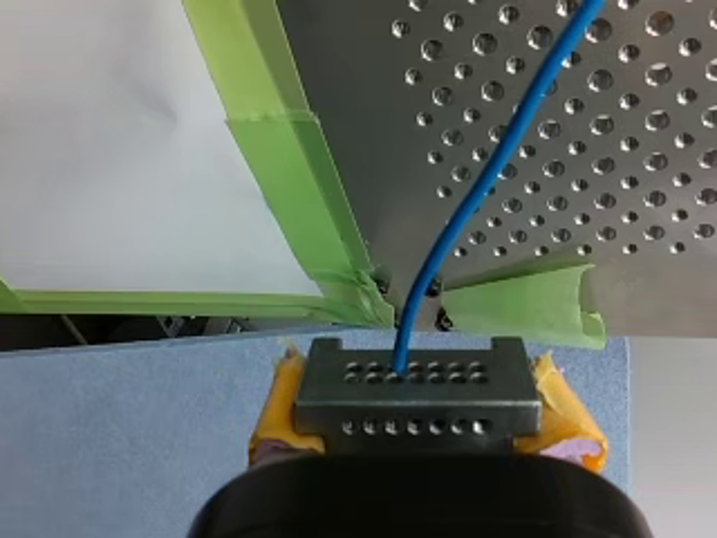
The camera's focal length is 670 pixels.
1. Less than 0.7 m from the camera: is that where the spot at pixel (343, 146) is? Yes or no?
Yes
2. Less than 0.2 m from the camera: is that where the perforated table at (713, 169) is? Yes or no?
No
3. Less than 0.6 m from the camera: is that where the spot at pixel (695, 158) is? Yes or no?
Yes
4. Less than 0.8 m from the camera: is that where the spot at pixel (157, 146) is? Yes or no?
Yes
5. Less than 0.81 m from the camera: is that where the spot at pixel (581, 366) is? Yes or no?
Yes
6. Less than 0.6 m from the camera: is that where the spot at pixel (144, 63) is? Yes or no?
Yes
